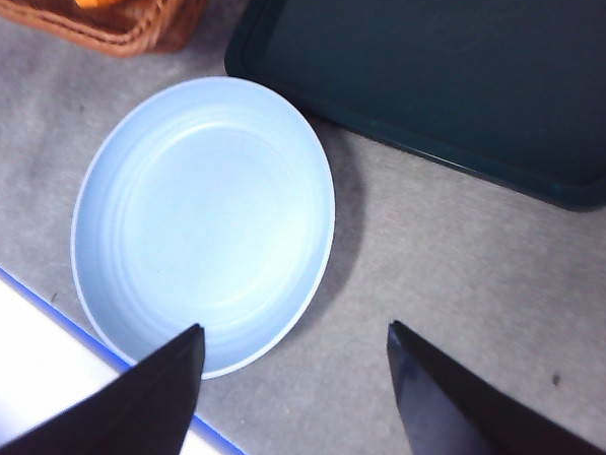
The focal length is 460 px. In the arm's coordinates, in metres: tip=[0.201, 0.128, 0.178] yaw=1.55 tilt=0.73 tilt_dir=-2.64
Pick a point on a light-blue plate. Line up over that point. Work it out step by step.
Light-blue plate: pixel (204, 213)
Spot straight below the gripper: (405, 341)
Error right in the picture ≈ -0.135 m
Error up in the picture ≈ 0.087 m
Picture right, in the arm's axes = (cos(yaw), sin(yaw)) = (cos(1.55), sin(1.55)) = (0.021, 1.000)
Picture up, in the arm's axes = (-sin(yaw), cos(yaw)) = (-1.000, 0.021)
Move = error right * picture right + error up * picture up = -0.135 * (0.021, 1.000) + 0.087 * (-1.000, 0.021) = (-0.090, -0.133) m
Goal = tip + move = (0.201, 0.128) + (-0.090, -0.133) = (0.111, -0.005) m
Length of the move = sqrt((-0.090)^2 + (-0.133)^2) = 0.161 m
Lined up before moving (within 0.02 m)? 0.161 >= 0.02, so no
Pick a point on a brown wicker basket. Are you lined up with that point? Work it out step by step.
Brown wicker basket: pixel (157, 19)
Spot straight below the gripper: (405, 341)
Error right in the picture ≈ -0.134 m
Error up in the picture ≈ 0.199 m
Picture right, in the arm's axes = (cos(yaw), sin(yaw)) = (cos(1.55), sin(1.55)) = (0.021, 1.000)
Picture up, in the arm's axes = (-sin(yaw), cos(yaw)) = (-1.000, 0.021)
Move = error right * picture right + error up * picture up = -0.134 * (0.021, 1.000) + 0.199 * (-1.000, 0.021) = (-0.202, -0.130) m
Goal = tip + move = (0.201, 0.128) + (-0.202, -0.130) = (-0.001, -0.002) m
Length of the move = sqrt((-0.202)^2 + (-0.130)^2) = 0.240 m
Lined up (within 0.02 m)? 0.240 >= 0.02, so no
